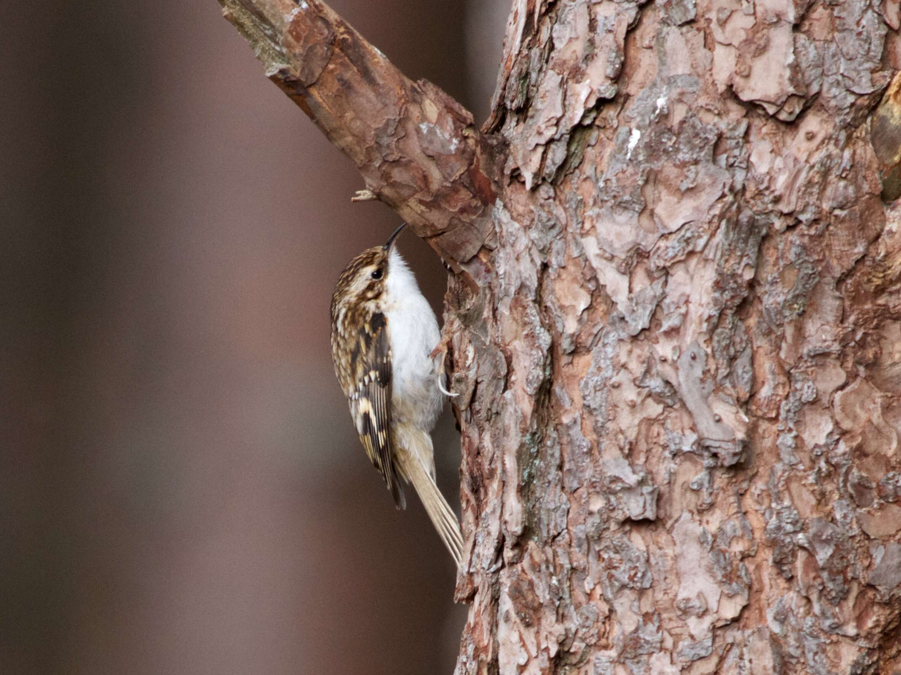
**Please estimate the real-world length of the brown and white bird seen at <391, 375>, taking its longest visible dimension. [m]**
0.113 meters.

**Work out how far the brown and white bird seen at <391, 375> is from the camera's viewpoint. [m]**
0.440 meters.

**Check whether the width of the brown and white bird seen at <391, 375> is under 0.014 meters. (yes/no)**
No.

